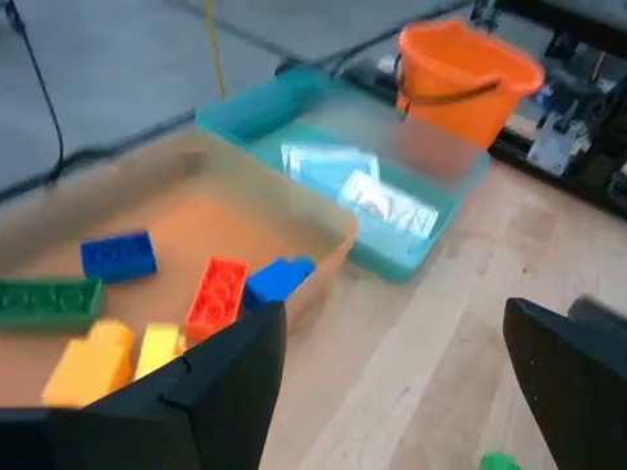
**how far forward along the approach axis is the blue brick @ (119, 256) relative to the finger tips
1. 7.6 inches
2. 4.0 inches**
1. 7.6 inches

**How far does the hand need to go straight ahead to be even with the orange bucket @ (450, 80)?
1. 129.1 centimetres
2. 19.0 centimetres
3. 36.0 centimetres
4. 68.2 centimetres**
3. 36.0 centimetres

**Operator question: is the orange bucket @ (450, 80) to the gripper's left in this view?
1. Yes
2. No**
2. No

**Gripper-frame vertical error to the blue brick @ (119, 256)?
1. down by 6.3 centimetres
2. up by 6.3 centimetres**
1. down by 6.3 centimetres

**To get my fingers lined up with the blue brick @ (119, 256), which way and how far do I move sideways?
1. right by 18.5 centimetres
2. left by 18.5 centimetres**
2. left by 18.5 centimetres

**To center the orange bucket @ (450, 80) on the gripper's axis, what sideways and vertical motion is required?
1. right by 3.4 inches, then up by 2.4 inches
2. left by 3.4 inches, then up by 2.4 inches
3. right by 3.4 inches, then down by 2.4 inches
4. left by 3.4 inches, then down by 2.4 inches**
1. right by 3.4 inches, then up by 2.4 inches

